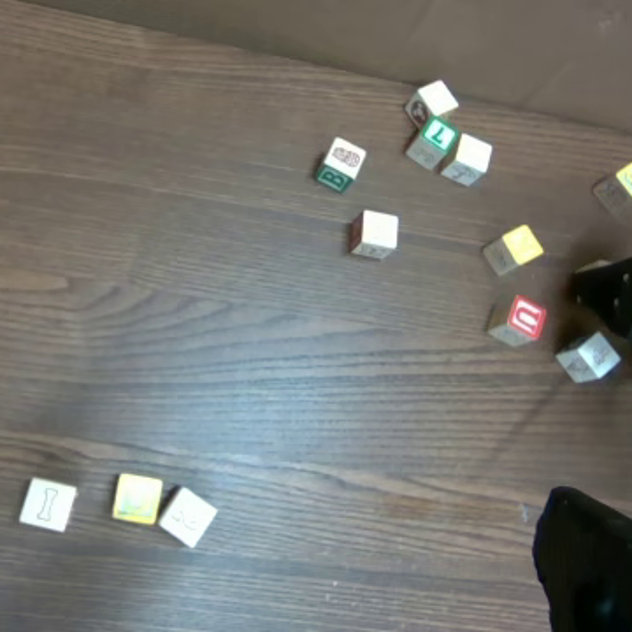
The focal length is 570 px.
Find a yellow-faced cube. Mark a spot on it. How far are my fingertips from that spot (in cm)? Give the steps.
Where the fingertips would meet: pixel (229, 519), depth ≈ 9.5 cm
Yellow-faced cube: pixel (137, 488), depth ≈ 39.1 cm
Ahead = object depth - fingertip depth = 39.1 - 9.5 = 29.6 cm
Right of the fingertips ≈ -6.6 cm
Down from the fingertips ≈ 8.4 cm
Total distance = sqrt(ahead^2 + right^2 + down^2) = sqrt(29.6^2 + (-6.6)^2 + 8.4^2) = 31.5 cm
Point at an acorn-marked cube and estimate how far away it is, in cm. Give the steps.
Position in the image: (336, 174)
Edges: (331, 186), (352, 144)
Apparent size = sqrt((352 - 331)^2 + (186 - 144)^2) = 47 px
Actual size ≈ 4.0 cm
Distance from the camera = focal length * actual size / apparent size = 570 * 4.0 / 47 = 48.5 cm
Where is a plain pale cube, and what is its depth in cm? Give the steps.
Position in the image: (188, 515)
Edges: (173, 536), (199, 499)
Apparent size = sqrt((199 - 173)^2 + (536 - 499)^2) = 45 px
Actual size ≈ 3.0 cm
Distance from the camera = focal length * actual size / apparent size = 570 * 3.0 / 45 = 38.0 cm
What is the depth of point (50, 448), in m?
0.416
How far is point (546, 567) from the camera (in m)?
0.088
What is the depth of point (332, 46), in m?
0.532
